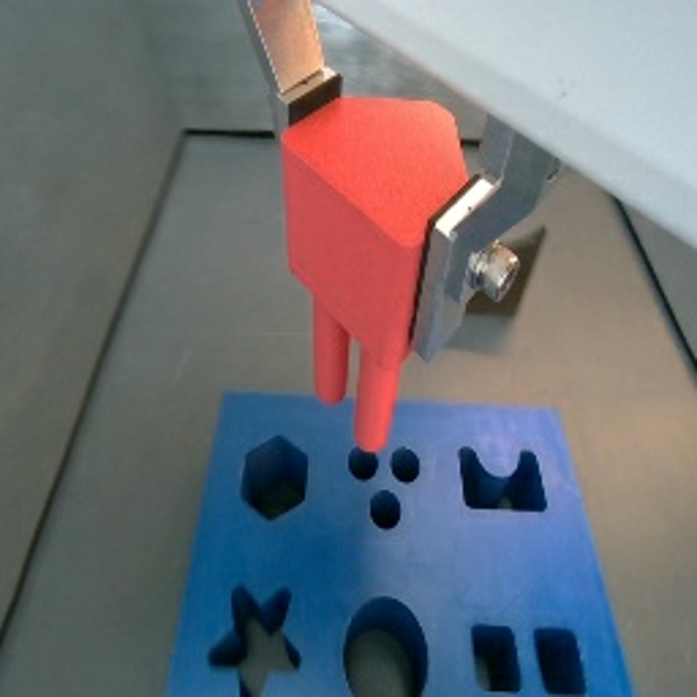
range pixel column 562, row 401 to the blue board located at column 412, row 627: 208 mm
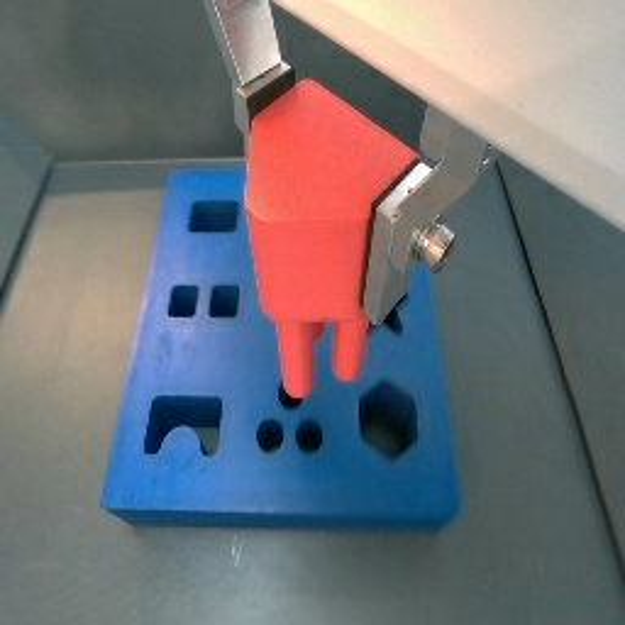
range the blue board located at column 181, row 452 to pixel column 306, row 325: 145 mm
